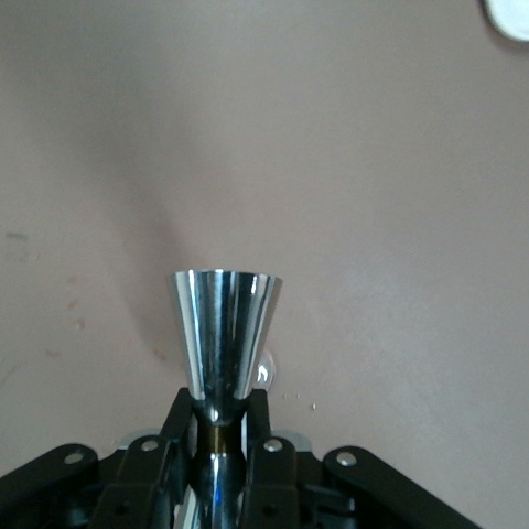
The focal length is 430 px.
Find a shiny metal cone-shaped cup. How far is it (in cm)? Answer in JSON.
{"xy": [224, 305], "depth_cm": 13.1}
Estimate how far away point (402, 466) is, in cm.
39.9
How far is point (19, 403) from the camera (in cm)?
40.6
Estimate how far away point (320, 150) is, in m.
0.35
